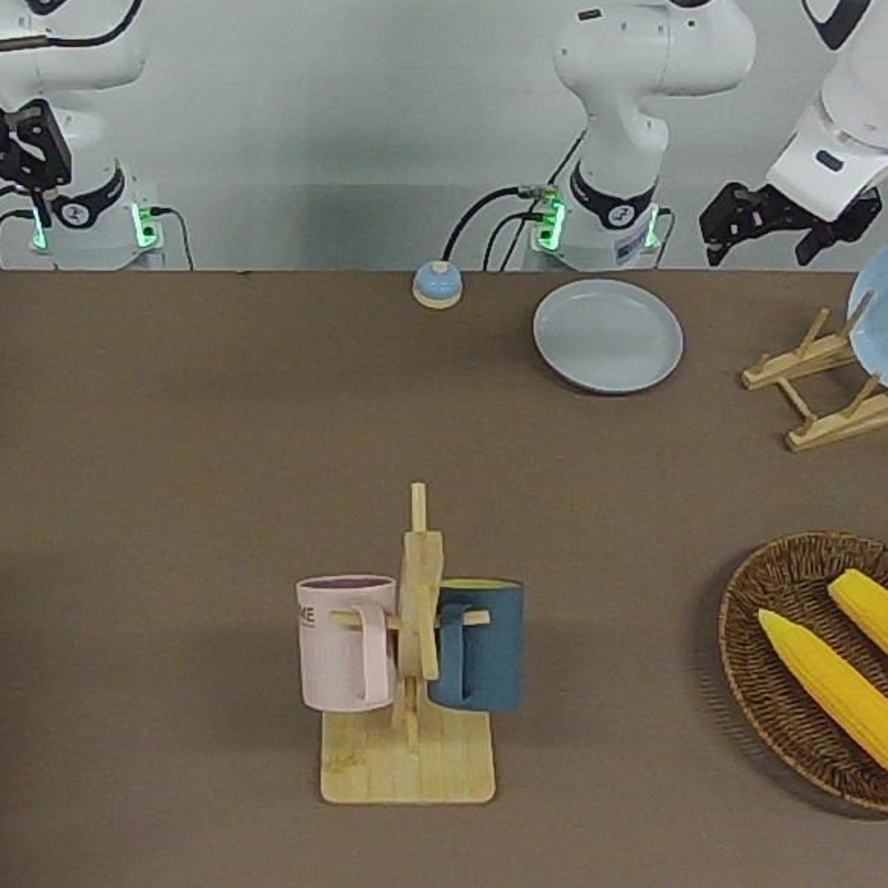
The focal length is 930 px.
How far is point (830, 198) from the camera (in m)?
0.719
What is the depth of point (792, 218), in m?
0.833
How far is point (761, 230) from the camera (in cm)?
85.0
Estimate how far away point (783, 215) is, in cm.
83.6
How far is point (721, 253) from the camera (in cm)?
89.2
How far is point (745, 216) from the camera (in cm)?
86.5
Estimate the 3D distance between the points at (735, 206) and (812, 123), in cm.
10.6
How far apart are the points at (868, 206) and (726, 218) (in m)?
0.128
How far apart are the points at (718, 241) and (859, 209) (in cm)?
12.2
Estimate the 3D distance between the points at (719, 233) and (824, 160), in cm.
14.2
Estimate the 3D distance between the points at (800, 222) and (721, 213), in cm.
7.6
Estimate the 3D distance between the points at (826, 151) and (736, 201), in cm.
10.5
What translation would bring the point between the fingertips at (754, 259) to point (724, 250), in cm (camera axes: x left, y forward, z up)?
4.5, -3.8, 0.1
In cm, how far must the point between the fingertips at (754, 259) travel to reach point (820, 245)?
5.9
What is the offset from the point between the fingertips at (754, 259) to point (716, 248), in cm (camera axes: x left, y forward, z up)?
5.1, -3.6, 0.3
